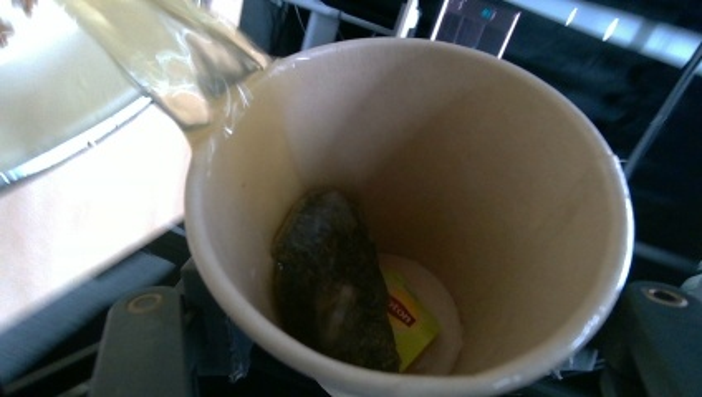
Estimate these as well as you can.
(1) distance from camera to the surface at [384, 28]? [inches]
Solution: I'd say 69.0 inches.
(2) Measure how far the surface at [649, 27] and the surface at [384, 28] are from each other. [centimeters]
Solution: About 115.5 centimeters, straight-line.
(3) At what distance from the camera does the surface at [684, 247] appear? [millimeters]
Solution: The depth is 1872 millimeters.
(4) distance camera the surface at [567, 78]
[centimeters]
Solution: Approximately 172.6 centimeters.
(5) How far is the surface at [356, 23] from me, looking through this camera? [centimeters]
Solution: The depth is 179.9 centimeters.
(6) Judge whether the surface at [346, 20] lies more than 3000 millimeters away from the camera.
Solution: nope
